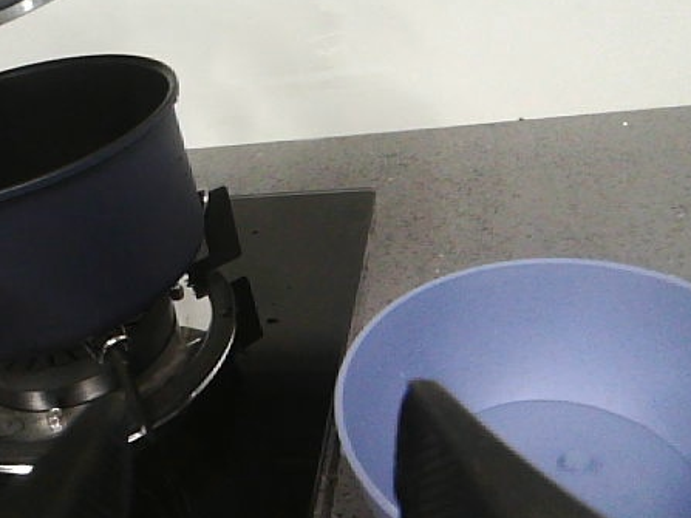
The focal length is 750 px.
Estimate depth: the pot near (x=17, y=212).
Answer: 0.296m.
Looking at this photo, what's the depth of the blue bowl near (x=611, y=371)?
Answer: 0.314m from the camera.
is the blue bowl near (x=611, y=371) left of the jaws
Write 1 for yes and 0 for no.
Answer: 0
how far is the pot near (x=17, y=212) off the gripper centerline, left or right?
Answer: Close to 0.095m to the left.
